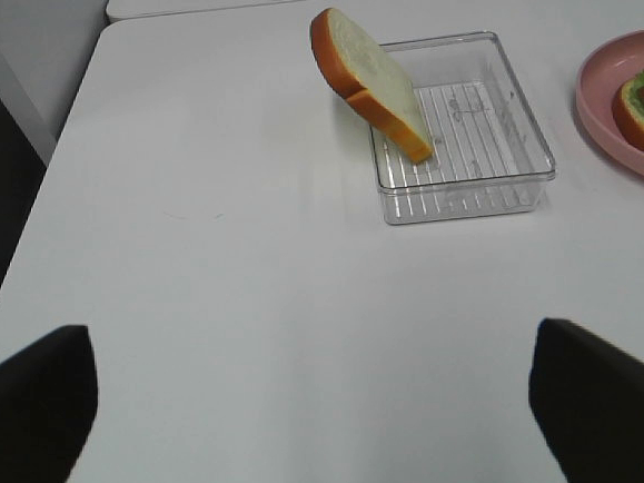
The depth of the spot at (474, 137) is 501 millimeters.
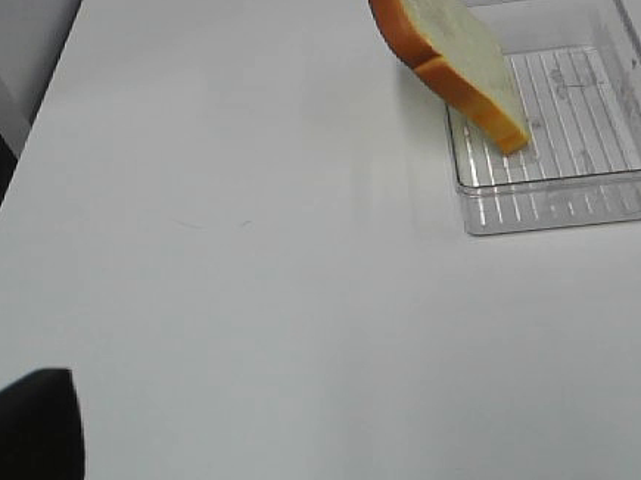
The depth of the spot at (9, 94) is 573 millimeters.
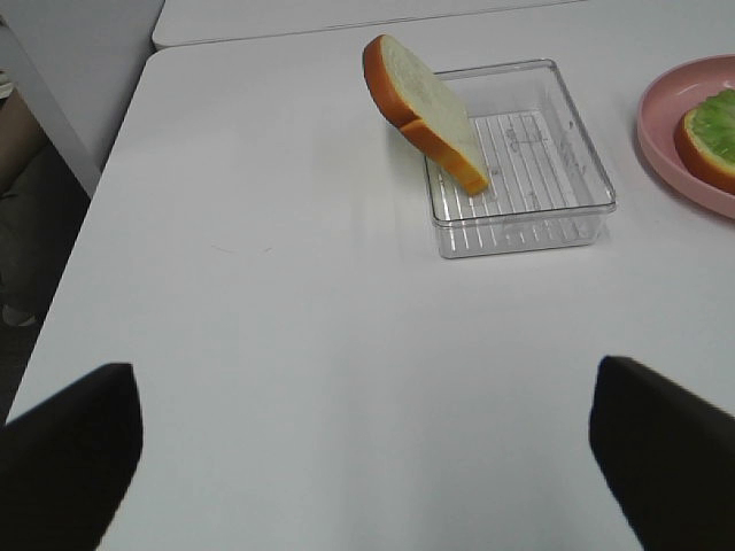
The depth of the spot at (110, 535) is 340 millimeters.
